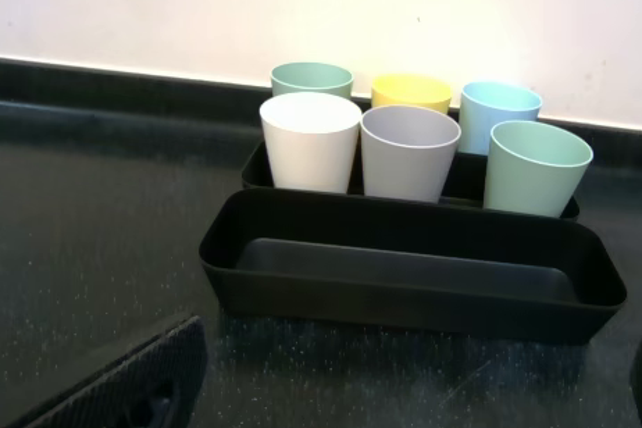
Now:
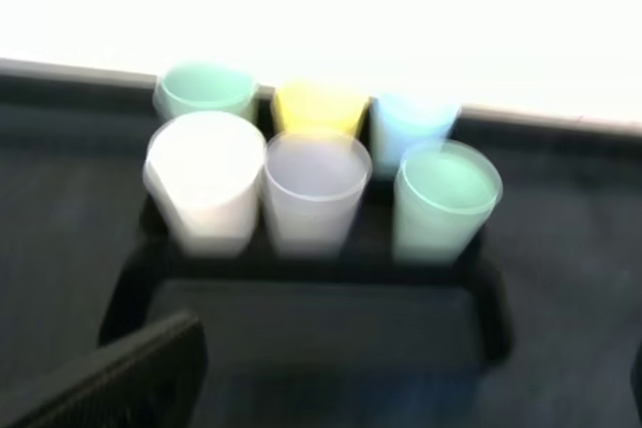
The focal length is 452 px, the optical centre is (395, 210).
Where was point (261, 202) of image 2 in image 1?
[358, 161]
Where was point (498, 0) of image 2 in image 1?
[576, 6]
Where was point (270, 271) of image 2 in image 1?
[360, 229]
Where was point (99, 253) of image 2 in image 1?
[200, 214]
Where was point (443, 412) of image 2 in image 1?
[548, 373]
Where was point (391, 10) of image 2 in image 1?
[476, 18]
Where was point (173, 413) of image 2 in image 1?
on the gripper
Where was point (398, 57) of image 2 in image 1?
[481, 65]
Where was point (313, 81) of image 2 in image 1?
[404, 76]
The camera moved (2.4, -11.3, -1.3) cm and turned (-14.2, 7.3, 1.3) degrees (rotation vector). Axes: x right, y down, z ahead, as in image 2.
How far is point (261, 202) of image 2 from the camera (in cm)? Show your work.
In image 1: (358, 161)
Lens distortion: small
Corrected for the turn = (358, 161) rotated by (14.2, -7.3, -1.3) degrees = (292, 41)
Shift in y = 41 − 202 = -161 px
Pixels from centre = 41 − 210 = -169 px
Depth = (focal length × move down − pixels from centre × move ahead) ÷ shift = (452 × (-11.3) − (-169) × (-1.3)) ÷ (-161) = (-5107.6 − 219.7) ÷ (-161) = -5327.3 ÷ (-161) = 33.1 cm
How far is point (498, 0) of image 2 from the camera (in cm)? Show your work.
In image 1: (576, 6)
Lens distortion: small
Corrected for the turn = (576, 6) rotated by (14.2, -7.3, -1.3) degrees = (528, -140)
Shift in y = -140 − 0 = -140 px
Pixels from centre = -140 − 210 = -350 px
Depth = (focal length × move down − pixels from centre × move ahead) ÷ shift = (452 × (-11.3) − (-350) × (-1.3)) ÷ (-140) = (-5107.6 − 455) ÷ (-140) = -5562.6 ÷ (-140) = 39.7 cm
